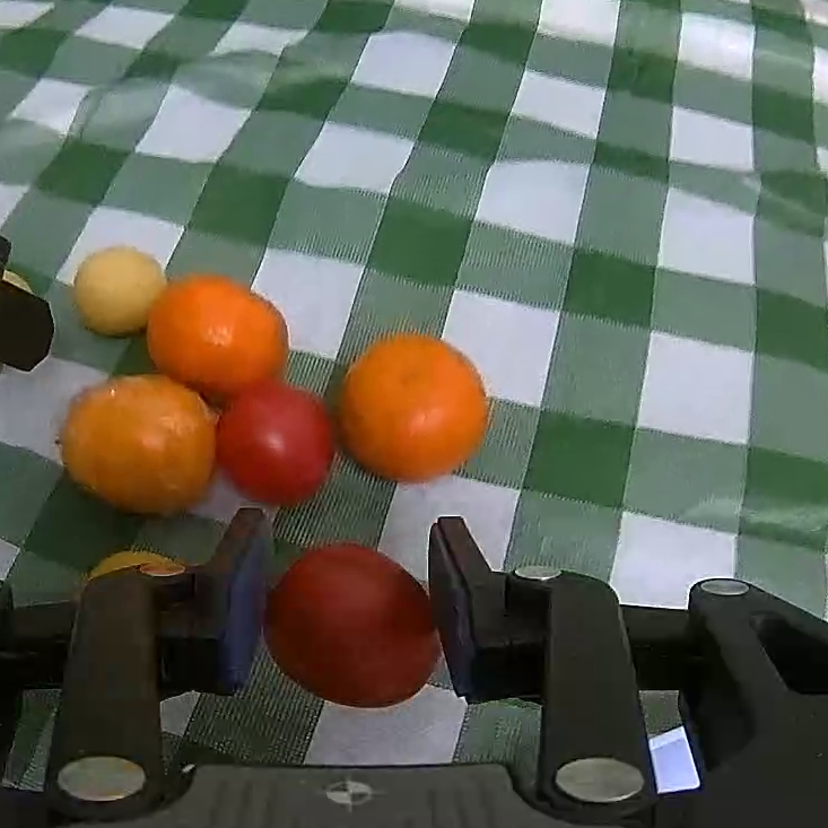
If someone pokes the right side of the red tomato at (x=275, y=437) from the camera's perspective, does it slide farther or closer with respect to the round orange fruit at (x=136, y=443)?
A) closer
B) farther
A
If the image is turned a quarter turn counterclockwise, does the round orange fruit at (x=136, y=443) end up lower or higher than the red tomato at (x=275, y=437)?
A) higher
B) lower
B
